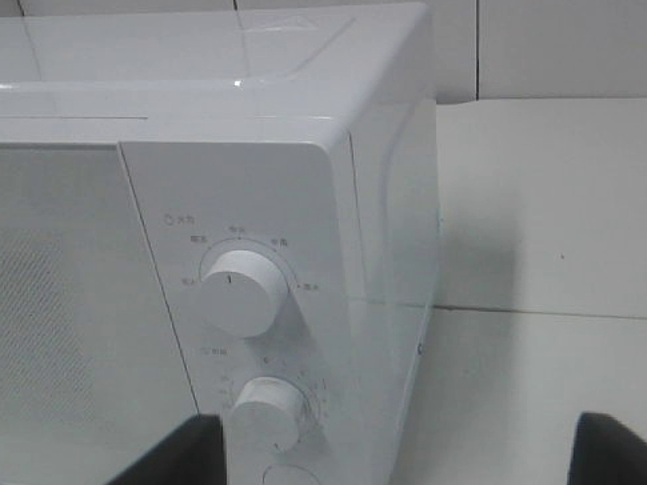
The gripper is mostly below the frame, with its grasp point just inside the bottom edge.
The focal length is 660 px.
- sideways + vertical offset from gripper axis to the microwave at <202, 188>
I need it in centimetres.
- Go 7.9 centimetres left and 1.0 centimetres up.
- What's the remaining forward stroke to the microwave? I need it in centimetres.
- 18.6 centimetres more.
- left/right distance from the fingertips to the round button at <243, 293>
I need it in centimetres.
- Best guess: 6.3 centimetres left.
